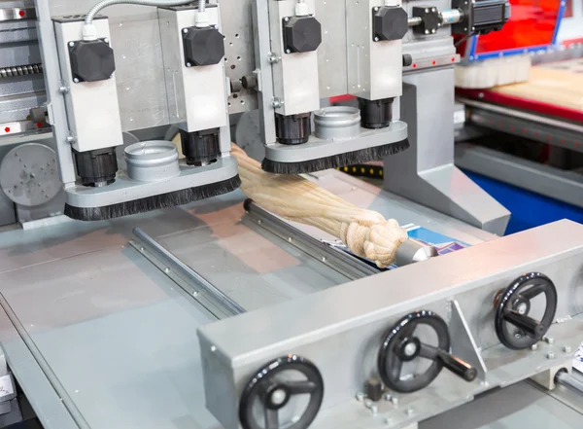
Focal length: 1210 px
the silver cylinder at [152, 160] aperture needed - 9 centimetres
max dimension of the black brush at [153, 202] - 32 centimetres
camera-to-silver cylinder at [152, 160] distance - 216 centimetres
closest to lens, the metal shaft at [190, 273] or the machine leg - the metal shaft
